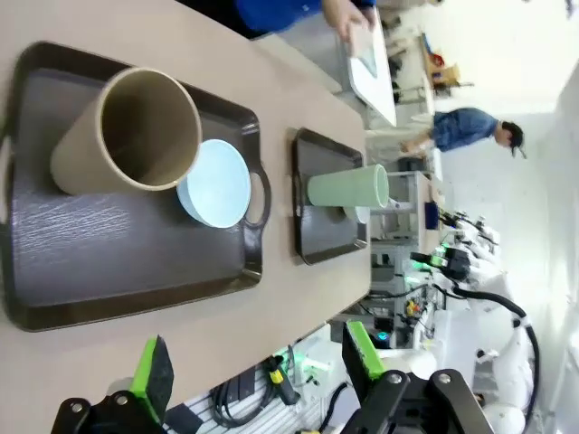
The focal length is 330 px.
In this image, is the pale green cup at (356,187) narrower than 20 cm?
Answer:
Yes.
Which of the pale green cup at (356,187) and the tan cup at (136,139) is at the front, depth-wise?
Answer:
tan cup
